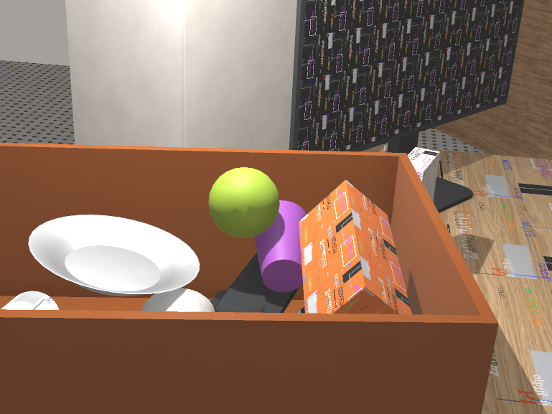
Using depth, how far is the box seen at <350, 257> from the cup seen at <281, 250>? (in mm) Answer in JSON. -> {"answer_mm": 152}
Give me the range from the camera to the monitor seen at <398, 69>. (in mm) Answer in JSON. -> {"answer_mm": 1298}
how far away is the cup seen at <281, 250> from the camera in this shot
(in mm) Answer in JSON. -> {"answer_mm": 906}
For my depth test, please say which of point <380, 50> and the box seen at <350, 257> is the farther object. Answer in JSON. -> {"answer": "point <380, 50>"}
